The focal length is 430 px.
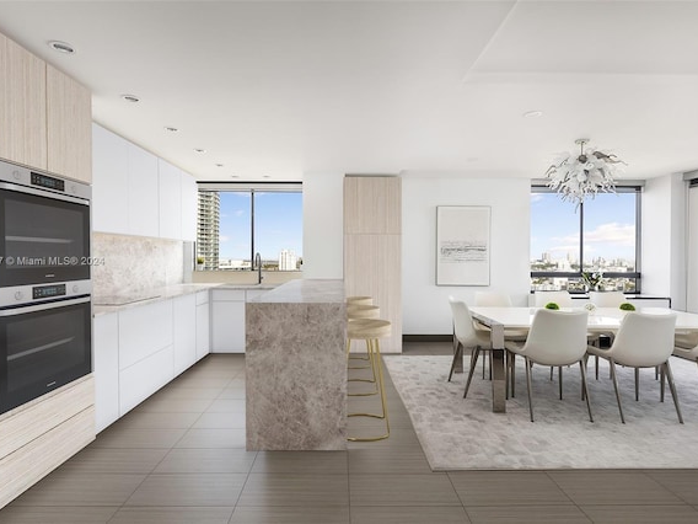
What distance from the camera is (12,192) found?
2.24 m

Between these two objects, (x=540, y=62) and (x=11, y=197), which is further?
(x=540, y=62)

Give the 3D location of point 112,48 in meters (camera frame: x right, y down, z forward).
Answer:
(-1.33, -1.20, 2.36)

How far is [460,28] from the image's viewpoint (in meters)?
2.20

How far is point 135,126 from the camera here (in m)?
3.72

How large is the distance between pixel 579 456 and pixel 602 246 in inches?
202

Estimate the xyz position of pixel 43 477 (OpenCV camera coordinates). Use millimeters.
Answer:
(-1788, 1262, 2458)

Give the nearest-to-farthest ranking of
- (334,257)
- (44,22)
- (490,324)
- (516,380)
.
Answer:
(44,22) < (490,324) < (516,380) < (334,257)

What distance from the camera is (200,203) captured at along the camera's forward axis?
6525 mm

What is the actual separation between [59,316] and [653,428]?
4.27 m

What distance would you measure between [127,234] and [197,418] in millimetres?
1830

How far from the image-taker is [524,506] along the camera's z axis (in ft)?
7.43

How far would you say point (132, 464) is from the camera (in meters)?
2.66

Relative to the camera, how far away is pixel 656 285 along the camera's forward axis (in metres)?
6.57

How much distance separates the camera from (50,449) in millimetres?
2493

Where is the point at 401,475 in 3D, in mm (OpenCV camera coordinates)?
(312, 1277, 2560)

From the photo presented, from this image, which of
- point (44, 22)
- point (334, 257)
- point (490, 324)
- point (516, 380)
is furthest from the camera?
point (334, 257)

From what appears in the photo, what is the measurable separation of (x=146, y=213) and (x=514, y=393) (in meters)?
4.08

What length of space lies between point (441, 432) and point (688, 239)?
17.8 ft

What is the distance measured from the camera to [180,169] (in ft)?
17.8

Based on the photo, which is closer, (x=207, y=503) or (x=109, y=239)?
(x=207, y=503)

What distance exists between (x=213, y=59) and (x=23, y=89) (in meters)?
1.04
